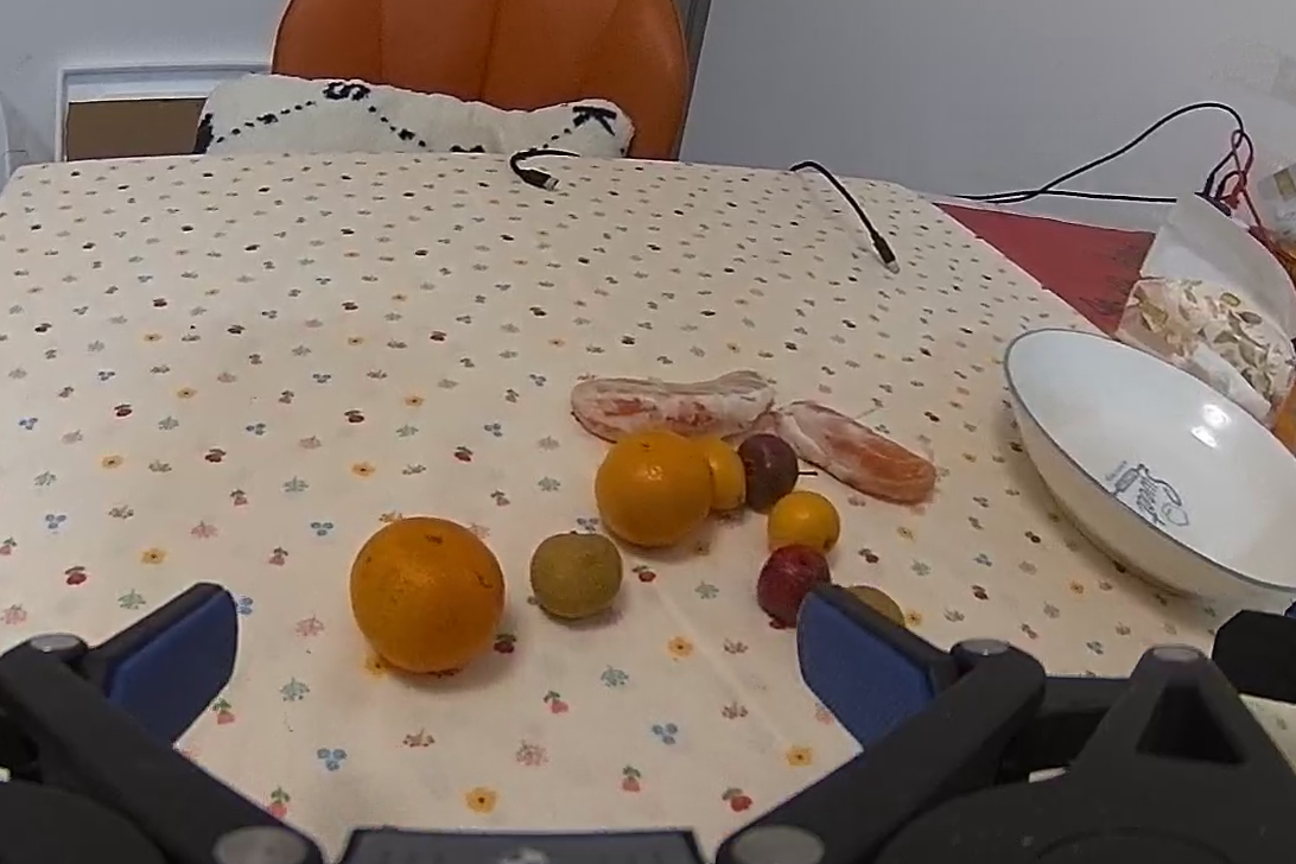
Question: Suppose the image is mirrored across its vertical midline. Is the white plate near 1173,477 then left or right of centre? Format: JSON
Answer: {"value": "left"}

Question: For the longest reach from an image edge to the large orange near 427,584, should the arm enter from the right or left edge? Format: JSON
Answer: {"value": "right"}

